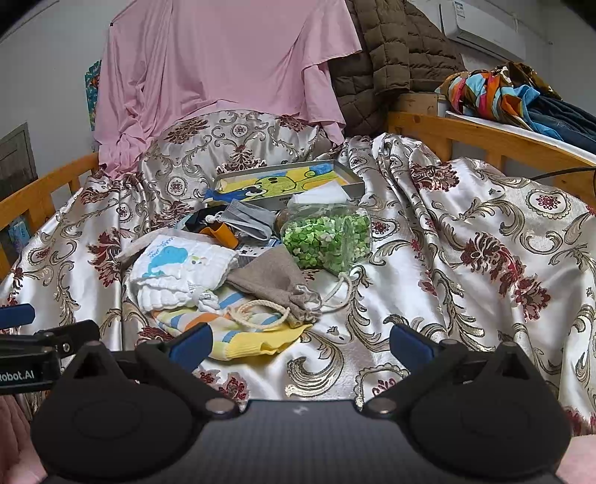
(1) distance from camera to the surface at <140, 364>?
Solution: 7.4 centimeters
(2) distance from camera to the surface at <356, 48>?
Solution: 75.0 centimeters
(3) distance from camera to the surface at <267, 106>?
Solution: 107.0 centimeters
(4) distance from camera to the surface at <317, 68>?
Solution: 82.8 centimeters
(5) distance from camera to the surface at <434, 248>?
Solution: 33.5 centimeters
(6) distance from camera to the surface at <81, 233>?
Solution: 38.9 centimeters
